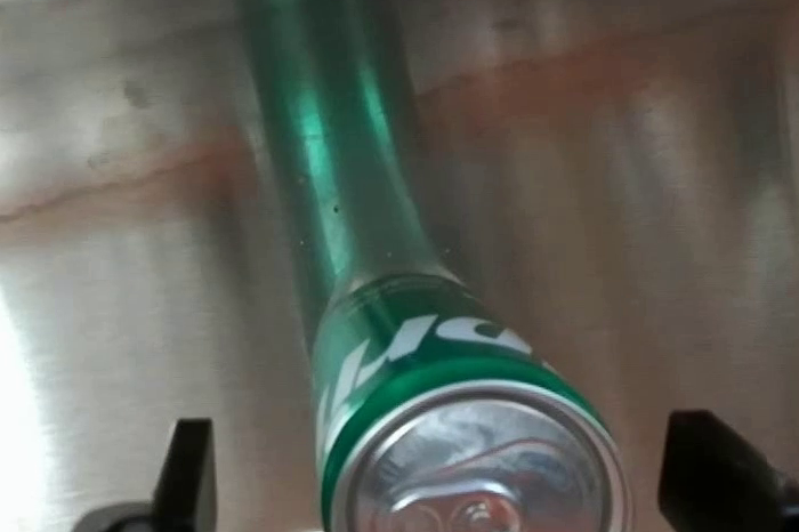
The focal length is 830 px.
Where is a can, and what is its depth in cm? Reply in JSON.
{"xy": [474, 497], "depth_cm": 14.9}
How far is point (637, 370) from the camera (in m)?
0.234
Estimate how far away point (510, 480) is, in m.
0.148
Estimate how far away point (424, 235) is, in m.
0.228
